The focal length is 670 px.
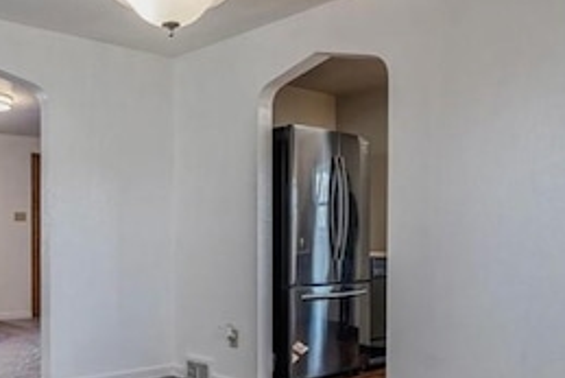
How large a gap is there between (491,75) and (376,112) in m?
3.53

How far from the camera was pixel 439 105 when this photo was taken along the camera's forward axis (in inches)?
144

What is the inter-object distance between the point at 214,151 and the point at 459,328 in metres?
2.12

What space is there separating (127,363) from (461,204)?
8.40 ft

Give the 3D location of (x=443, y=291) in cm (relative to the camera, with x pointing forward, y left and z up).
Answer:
(358, -80, -54)

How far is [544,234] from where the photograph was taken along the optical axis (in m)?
3.25

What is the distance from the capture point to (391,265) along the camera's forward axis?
379 centimetres

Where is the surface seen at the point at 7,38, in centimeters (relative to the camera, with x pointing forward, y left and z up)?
(418, 178, 97)

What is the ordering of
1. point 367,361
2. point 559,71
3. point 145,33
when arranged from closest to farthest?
1. point 559,71
2. point 145,33
3. point 367,361

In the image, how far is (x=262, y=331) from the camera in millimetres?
4429

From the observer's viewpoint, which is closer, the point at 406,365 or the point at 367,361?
the point at 406,365

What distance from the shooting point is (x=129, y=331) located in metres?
4.70

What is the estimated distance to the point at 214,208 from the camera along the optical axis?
15.7 ft

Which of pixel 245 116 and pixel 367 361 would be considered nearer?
pixel 245 116

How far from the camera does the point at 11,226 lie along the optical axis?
834 cm

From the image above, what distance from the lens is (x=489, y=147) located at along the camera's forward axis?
3.47 m

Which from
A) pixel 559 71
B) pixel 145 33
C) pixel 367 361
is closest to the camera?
pixel 559 71

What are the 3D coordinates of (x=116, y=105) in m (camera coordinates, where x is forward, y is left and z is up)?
(4.76, 1.20, 0.59)

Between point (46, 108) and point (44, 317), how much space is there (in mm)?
1422

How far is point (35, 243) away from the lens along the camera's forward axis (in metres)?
8.60

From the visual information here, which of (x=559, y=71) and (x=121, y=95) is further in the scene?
(x=121, y=95)

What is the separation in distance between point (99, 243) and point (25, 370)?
1.38m

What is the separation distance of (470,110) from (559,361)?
1.25 m
